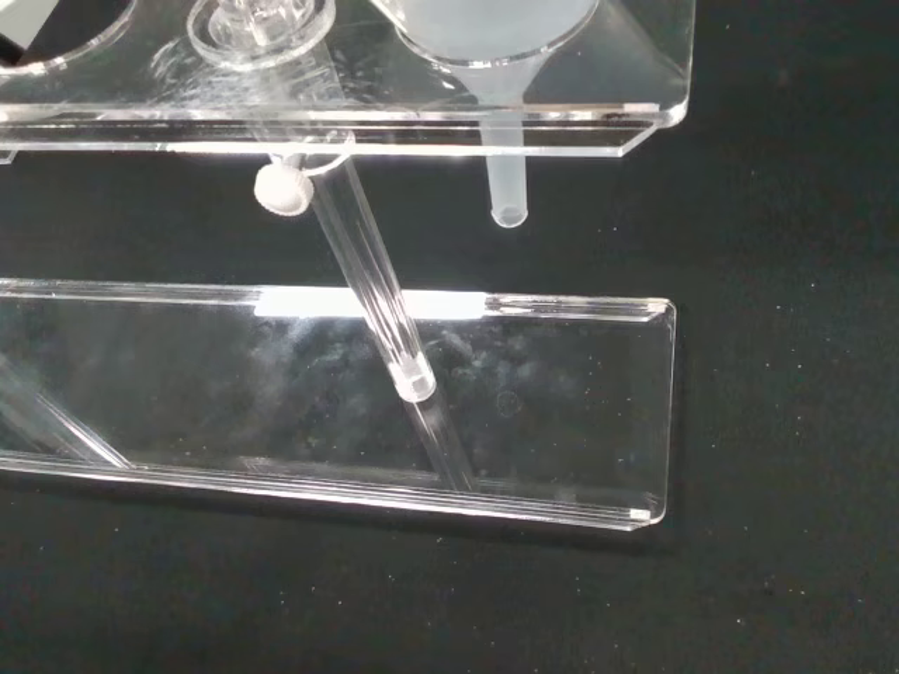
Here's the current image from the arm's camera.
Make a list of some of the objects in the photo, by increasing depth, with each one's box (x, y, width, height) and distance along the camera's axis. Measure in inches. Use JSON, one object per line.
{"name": "white plastic funnel", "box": [371, 0, 226, 227], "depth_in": 6.8}
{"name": "clear glass tube", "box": [313, 159, 124, 244], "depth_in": 9.8}
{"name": "clear acrylic rack", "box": [0, 0, 694, 529], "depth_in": 13.8}

